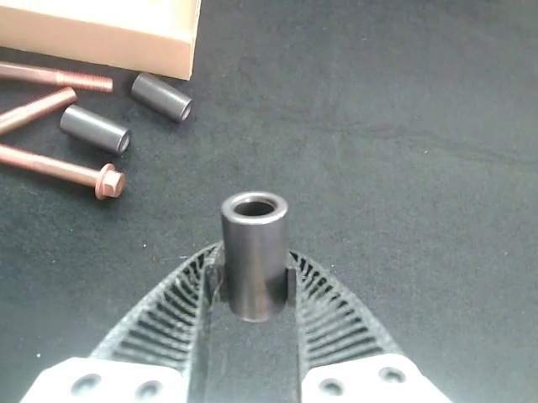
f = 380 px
**Tell me how wide the dark sleeve at (255, 222) is.**
About 19 mm across.

**what length is the dark sleeve at (255, 222)**
Somewhere around 42 mm.

**depth from camera for the dark sleeve at (255, 222)**
Around 109 mm.

